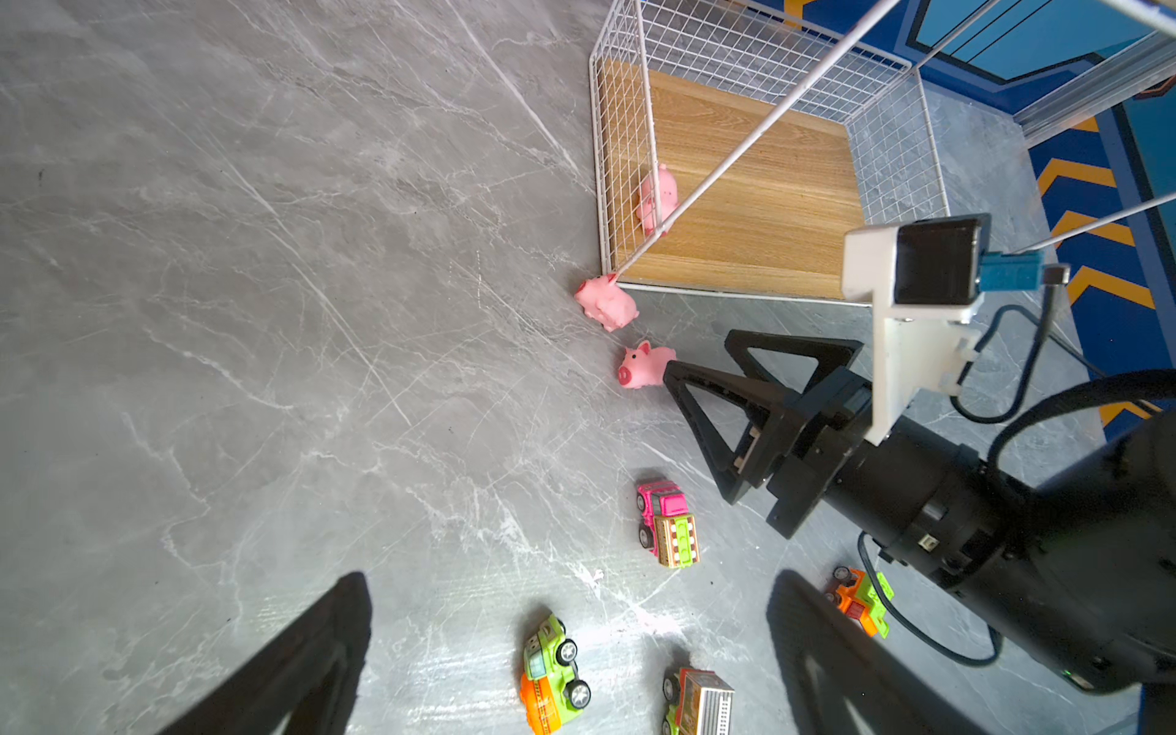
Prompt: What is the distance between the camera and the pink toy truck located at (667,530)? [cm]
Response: approx. 27.1cm

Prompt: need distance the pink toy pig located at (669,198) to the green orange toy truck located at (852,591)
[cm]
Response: approx. 32.3cm

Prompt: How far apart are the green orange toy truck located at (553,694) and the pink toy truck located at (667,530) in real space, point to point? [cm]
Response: approx. 11.0cm

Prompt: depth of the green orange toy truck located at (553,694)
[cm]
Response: approx. 23.7cm

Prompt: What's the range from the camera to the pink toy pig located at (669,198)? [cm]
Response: approx. 31.6cm

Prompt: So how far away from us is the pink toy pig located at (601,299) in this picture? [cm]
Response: approx. 29.1cm

